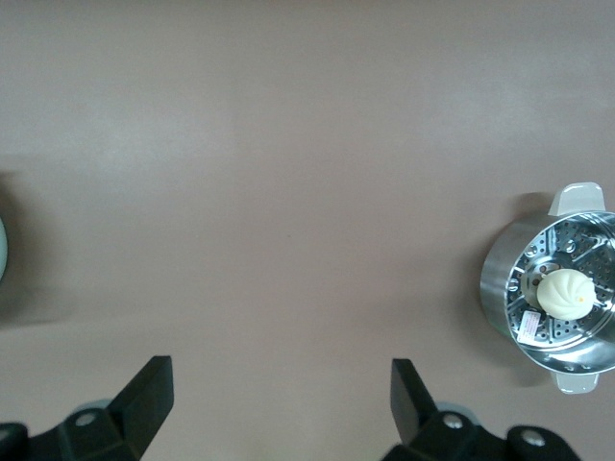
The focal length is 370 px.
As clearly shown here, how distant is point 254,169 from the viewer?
559 millimetres

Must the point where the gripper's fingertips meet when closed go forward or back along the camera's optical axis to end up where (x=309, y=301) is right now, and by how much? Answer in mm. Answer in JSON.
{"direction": "forward", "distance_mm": 427}

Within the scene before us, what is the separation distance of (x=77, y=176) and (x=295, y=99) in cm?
34.7

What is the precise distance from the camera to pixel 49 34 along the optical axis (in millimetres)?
526

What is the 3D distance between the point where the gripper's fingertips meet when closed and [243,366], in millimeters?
479

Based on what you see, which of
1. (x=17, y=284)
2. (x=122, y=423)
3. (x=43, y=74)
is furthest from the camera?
(x=17, y=284)

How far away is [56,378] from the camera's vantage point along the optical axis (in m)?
0.601

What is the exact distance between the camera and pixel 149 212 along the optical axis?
1.853 feet

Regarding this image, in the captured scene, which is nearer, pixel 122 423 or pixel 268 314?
pixel 122 423

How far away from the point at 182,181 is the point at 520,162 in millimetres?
517

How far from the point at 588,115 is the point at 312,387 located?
23.86 inches

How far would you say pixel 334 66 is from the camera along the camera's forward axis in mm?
541

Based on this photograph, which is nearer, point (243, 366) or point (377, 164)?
point (377, 164)

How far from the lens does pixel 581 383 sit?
0.538 meters

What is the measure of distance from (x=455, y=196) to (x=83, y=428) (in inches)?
22.16

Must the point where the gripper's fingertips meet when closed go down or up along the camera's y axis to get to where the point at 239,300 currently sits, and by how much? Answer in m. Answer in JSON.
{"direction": "down", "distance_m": 0.048}

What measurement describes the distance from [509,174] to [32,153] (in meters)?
0.723

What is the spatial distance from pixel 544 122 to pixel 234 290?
541 millimetres

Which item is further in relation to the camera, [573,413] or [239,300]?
[573,413]

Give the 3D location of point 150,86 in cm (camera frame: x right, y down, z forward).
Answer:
(-23.3, -21.2, 53.9)

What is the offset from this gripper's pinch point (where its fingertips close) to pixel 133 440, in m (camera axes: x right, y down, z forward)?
(-0.045, 0.006, -0.047)

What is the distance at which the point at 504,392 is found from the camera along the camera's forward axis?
623mm

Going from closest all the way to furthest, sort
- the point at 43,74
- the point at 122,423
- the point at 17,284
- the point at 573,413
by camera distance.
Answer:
the point at 122,423 → the point at 43,74 → the point at 17,284 → the point at 573,413

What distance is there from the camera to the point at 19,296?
1.902ft

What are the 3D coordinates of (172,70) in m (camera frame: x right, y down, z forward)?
(-0.200, -0.235, 0.537)

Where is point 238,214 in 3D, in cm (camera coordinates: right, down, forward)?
(-10.8, -2.6, 56.8)

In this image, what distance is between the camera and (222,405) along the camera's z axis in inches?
24.18
